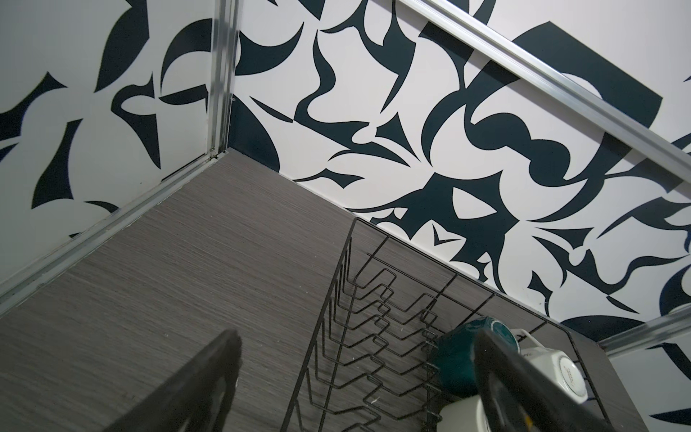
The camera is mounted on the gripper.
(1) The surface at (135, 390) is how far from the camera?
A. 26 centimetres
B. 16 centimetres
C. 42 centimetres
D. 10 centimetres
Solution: A
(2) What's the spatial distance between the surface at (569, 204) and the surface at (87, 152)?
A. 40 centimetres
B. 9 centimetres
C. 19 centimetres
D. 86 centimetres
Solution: D
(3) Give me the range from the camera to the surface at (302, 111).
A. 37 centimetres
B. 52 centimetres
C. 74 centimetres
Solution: B
